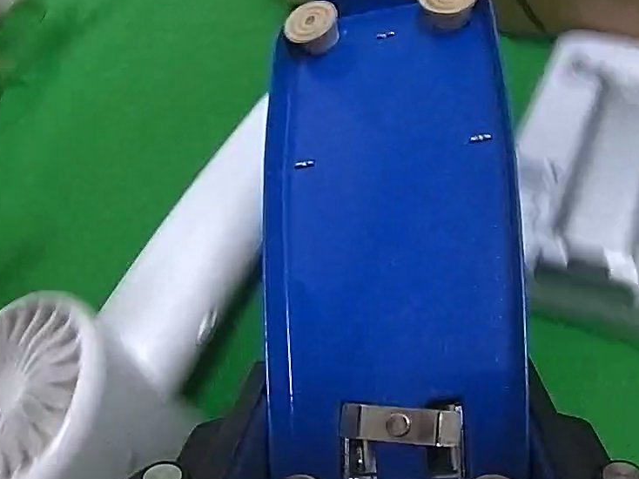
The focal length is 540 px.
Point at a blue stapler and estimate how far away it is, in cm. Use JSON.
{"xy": [392, 203], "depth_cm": 11.1}
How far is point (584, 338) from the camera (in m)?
0.136
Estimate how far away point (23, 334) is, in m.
0.113
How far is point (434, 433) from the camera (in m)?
0.093
